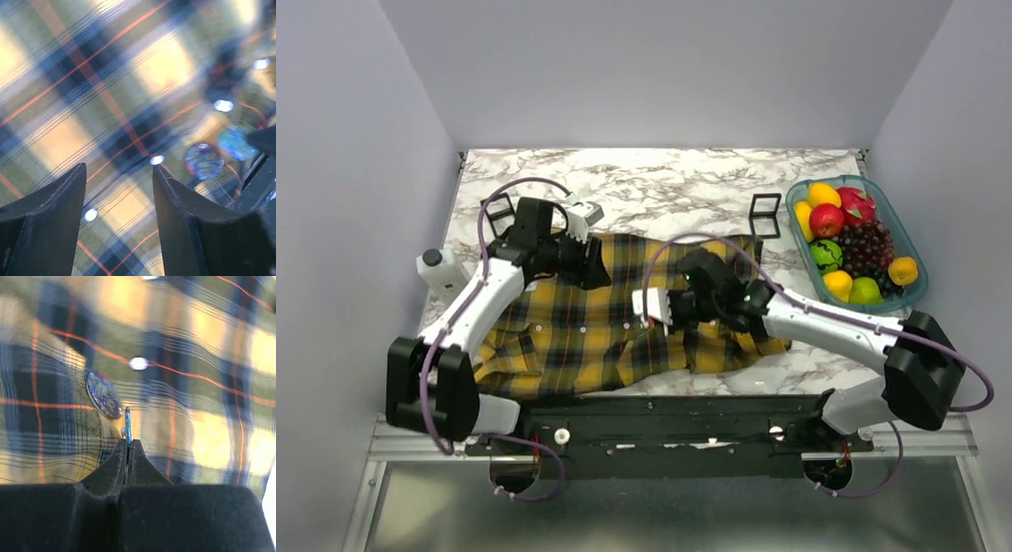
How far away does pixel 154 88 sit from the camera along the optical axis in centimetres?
24.6

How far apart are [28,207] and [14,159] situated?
0.17 meters

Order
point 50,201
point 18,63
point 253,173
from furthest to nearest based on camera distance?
point 253,173 → point 18,63 → point 50,201

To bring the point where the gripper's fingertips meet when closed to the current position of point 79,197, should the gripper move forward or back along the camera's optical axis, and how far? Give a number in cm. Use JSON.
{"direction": "back", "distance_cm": 2.2}

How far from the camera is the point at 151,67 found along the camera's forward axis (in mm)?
236

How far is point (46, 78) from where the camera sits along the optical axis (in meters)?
0.22

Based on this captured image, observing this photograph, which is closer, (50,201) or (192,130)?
(50,201)

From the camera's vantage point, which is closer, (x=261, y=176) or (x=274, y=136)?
(x=274, y=136)

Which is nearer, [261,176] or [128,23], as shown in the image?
[128,23]

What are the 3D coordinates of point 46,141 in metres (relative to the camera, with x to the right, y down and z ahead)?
(-0.096, 0.004, 0.231)

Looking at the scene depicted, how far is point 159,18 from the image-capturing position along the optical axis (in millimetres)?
224

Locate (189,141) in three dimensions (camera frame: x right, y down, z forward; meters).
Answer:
(0.064, 0.005, 0.283)

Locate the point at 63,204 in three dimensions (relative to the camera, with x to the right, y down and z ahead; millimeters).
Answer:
(-32, 29, 96)

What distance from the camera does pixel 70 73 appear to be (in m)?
0.23

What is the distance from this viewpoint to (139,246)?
28.6cm

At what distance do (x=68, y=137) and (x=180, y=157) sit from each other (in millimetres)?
138

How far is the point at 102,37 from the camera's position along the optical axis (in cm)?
21.9

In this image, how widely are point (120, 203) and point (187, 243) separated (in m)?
0.22

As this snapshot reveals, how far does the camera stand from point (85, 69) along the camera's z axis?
8.96 inches

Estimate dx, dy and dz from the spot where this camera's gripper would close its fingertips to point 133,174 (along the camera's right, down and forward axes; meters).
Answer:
(0.007, 0.023, 0.124)

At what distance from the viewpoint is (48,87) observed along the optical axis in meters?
0.22

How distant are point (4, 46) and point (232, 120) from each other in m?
0.27

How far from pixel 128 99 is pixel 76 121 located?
0.06 m

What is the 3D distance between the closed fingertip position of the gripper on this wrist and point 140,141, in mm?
119

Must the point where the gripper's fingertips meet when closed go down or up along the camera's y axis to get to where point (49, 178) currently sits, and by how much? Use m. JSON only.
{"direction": "down", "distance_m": 0.023}

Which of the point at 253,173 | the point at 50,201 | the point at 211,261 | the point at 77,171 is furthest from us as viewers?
the point at 253,173

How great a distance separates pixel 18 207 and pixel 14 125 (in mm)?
165
